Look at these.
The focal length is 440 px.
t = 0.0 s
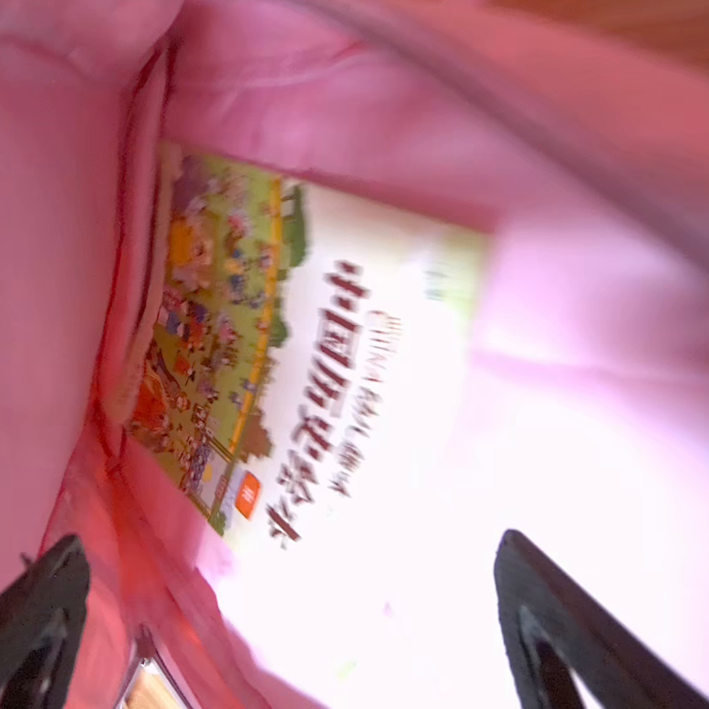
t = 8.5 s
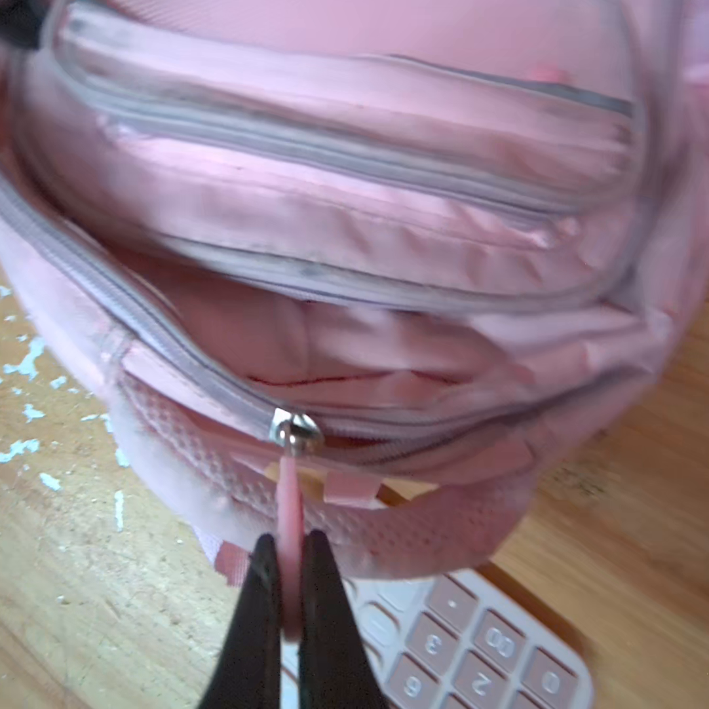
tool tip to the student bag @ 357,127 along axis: 97 mm
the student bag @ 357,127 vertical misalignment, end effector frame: 69 mm up
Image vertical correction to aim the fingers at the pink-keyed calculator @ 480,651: down
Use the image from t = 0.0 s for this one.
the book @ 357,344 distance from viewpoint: 181 mm
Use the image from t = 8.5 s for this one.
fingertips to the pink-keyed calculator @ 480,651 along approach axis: 41 mm
